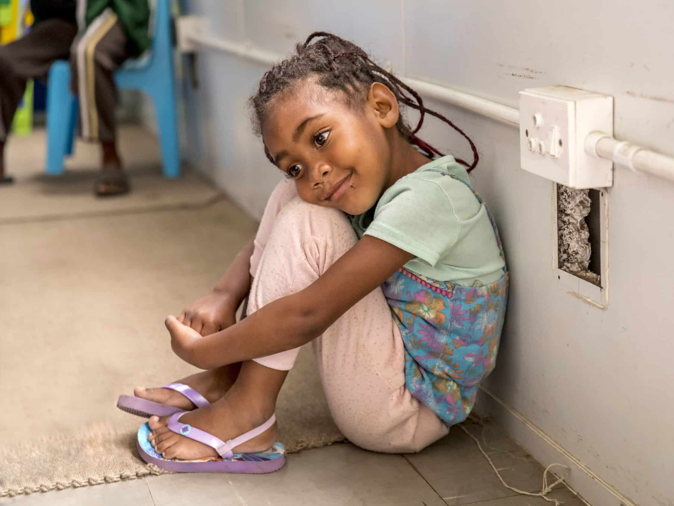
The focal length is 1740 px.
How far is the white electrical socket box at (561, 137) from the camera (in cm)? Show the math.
Edge pixels: (567, 86), (567, 186)
Real size ≈ 11.5 cm
Size in the image = 186 - 86 = 100 px
Distance from the camera = focal length · real size / size in the image = 1740 · 11.5 / 100 = 200.1 cm
